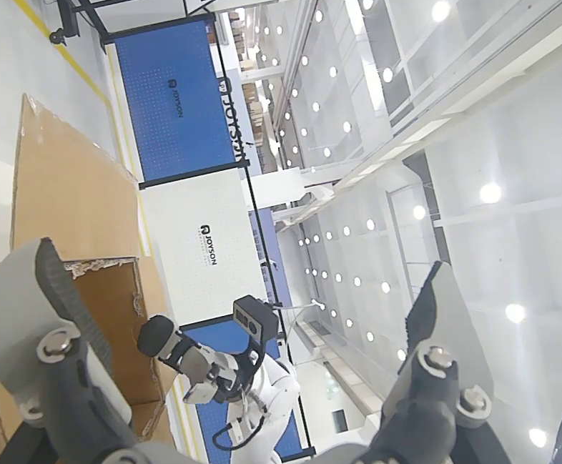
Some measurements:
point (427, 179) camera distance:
5.80 m.
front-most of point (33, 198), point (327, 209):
Point (33, 198).
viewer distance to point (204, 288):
3.19 m.
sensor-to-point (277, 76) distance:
6.75 m.
